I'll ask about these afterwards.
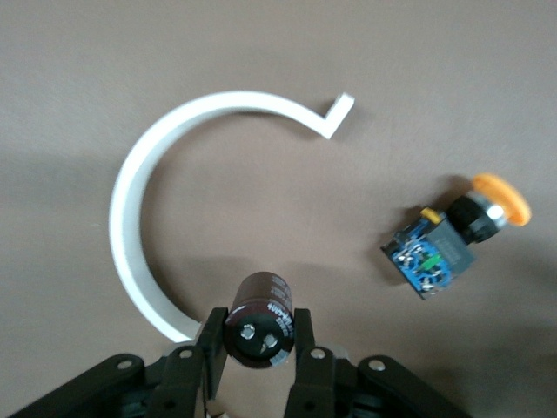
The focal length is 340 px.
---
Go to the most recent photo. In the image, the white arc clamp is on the left.
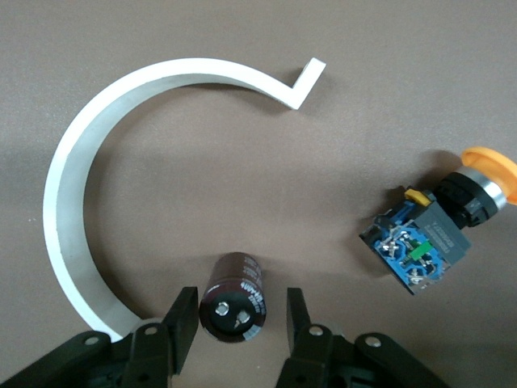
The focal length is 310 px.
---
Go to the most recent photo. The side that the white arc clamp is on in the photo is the left.
